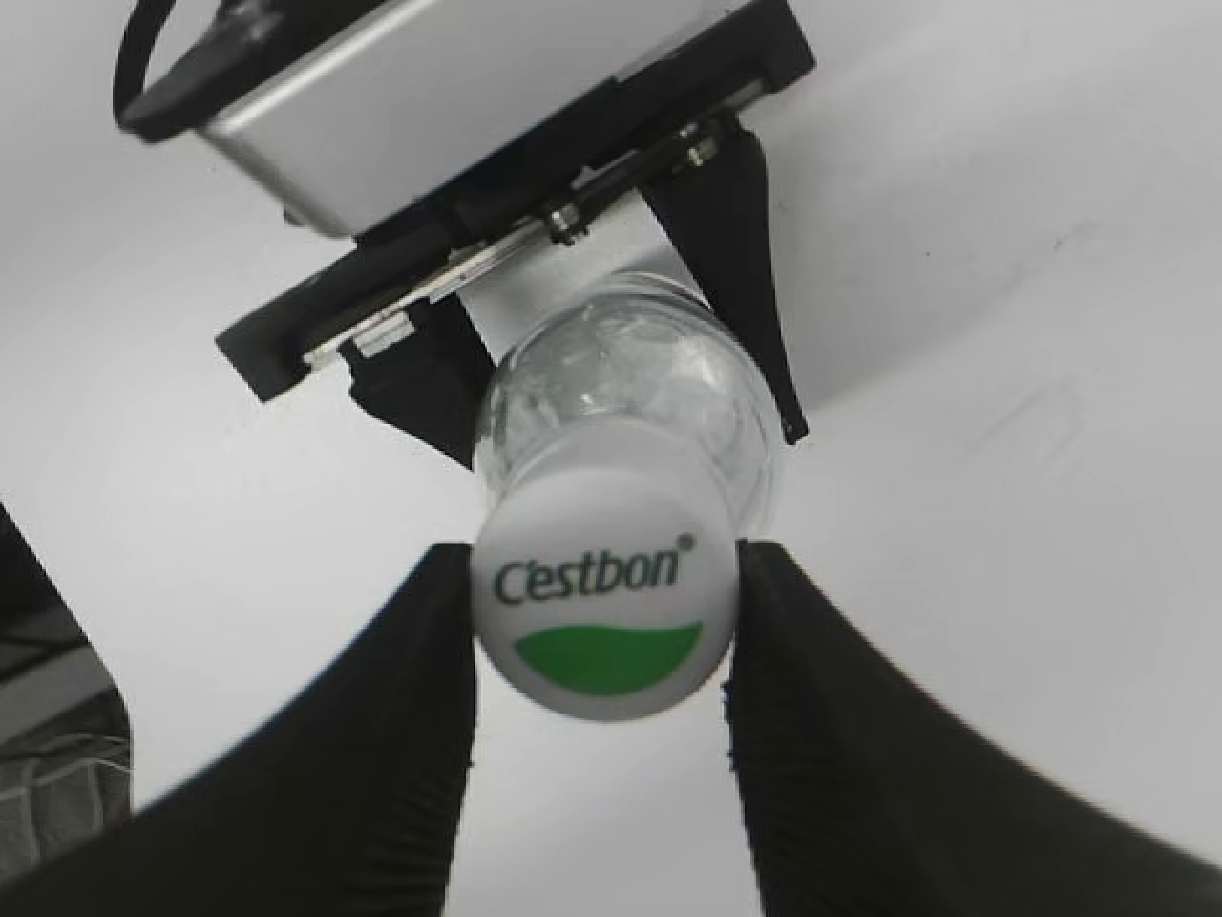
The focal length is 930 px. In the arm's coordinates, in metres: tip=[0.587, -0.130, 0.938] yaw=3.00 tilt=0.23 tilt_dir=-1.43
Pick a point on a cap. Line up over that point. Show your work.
Cap: pixel (602, 602)
Going straight down, the gripper lands at: (606, 620)
Offset right in the picture ≈ 0.001 m
Offset up in the picture ≈ 0.010 m
Picture right, in the arm's axes = (cos(yaw), sin(yaw)) = (cos(3.00), sin(3.00)) = (-0.990, 0.141)
Picture up, in the arm's axes = (-sin(yaw), cos(yaw)) = (-0.141, -0.990)
Move = offset right × picture right + offset up × picture up = 0.001 × (-0.990, 0.141) + 0.010 × (-0.141, -0.990) = (-0.002, -0.010) m
Target = tip + move = (0.587, -0.130) + (-0.002, -0.010) = (0.585, -0.140) m
Distance to move = √((-0.002)² + (-0.010)²) = 0.010 m
Lined up before the move (within 0.02 m)? 0.010 < 0.02, so yes
